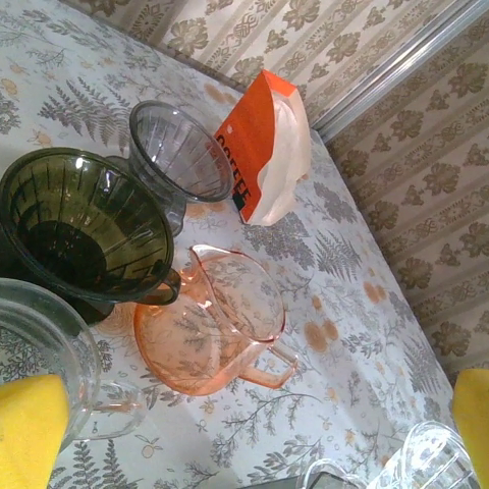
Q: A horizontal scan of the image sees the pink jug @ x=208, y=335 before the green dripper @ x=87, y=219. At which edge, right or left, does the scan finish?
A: Left.
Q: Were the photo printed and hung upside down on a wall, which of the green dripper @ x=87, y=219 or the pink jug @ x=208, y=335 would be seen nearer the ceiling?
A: The pink jug.
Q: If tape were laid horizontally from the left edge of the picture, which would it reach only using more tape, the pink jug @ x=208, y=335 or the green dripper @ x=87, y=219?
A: The pink jug.
